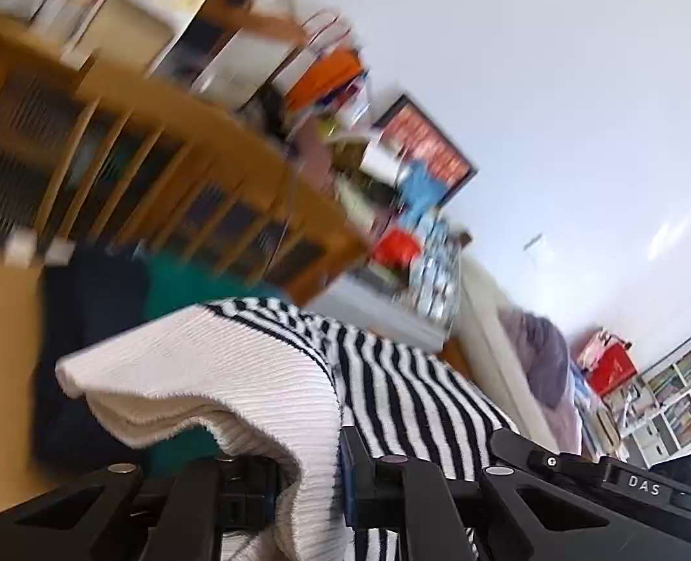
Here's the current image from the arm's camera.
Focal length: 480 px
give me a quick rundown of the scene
A black gripper is at the bottom of a tilted view of a cluttered room, with white ribbed and black-and-white striped fabric at its jaws. Behind it there's a slatted wooden piece of furniture, piles of assorted items and a framed picture against a pale wall. Shelves and a red item are off to the right.

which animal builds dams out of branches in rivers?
the beaver

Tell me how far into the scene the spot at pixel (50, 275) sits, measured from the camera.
Approximately 1.2 ft.

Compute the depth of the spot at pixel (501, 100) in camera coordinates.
Approximately 4.4 ft.

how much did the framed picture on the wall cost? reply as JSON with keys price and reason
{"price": null, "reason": "can't tell the price from a photo"}

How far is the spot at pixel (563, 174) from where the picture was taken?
Approximately 5.3 ft.

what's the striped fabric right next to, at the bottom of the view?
It's right next to the black gripper jaws.

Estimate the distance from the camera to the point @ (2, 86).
Approximately 1.9 ft.

